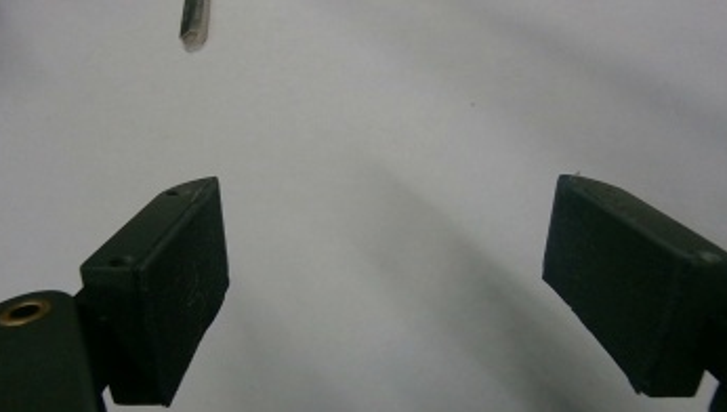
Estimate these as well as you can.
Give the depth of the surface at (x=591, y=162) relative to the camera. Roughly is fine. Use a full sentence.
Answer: The z-distance from the camera to the surface at (x=591, y=162) is 142mm.
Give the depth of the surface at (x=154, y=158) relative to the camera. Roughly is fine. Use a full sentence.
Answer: The z-distance from the camera to the surface at (x=154, y=158) is 196mm.
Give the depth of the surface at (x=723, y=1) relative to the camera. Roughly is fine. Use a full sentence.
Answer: The z-distance from the camera to the surface at (x=723, y=1) is 154mm.
